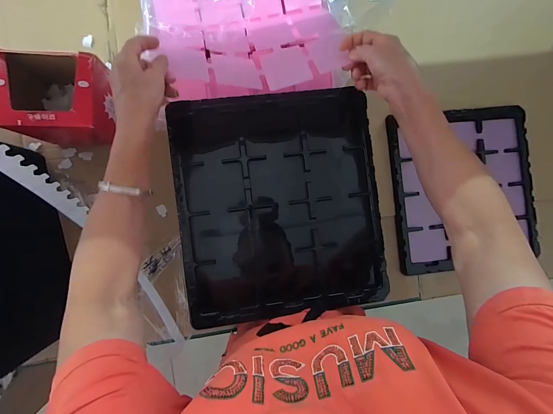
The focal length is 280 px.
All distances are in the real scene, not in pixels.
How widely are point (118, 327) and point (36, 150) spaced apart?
0.50 meters

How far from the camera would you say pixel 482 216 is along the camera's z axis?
12.86 inches

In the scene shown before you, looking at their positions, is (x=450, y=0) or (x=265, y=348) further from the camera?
(x=450, y=0)

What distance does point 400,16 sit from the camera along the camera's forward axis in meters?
1.02

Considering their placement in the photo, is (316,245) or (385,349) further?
(316,245)

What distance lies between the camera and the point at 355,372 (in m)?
0.25

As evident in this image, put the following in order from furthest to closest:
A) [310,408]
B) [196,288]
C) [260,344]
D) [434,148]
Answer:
1. [196,288]
2. [434,148]
3. [260,344]
4. [310,408]

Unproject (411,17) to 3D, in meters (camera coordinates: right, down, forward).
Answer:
(0.488, -0.685, 0.996)

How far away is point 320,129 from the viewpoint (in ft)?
1.58

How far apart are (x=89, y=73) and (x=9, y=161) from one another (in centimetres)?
20.7

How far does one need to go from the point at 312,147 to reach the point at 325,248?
0.573 ft

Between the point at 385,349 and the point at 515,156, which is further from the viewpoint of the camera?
the point at 515,156

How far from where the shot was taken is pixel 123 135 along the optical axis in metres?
0.33

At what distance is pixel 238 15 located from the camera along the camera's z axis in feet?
1.75

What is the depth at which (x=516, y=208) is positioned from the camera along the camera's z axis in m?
0.66

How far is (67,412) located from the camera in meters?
0.22

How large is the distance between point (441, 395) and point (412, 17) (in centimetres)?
119.7

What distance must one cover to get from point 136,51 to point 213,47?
16.0 cm

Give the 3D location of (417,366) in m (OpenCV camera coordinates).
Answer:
(0.120, 0.136, 0.235)

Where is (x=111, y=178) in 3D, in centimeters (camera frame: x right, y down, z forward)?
(-19.1, -3.3, 32.0)

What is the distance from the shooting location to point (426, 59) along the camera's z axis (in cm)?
99.0

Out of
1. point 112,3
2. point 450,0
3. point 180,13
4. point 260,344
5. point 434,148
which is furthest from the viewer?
point 450,0

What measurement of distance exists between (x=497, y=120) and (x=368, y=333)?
65.6 centimetres
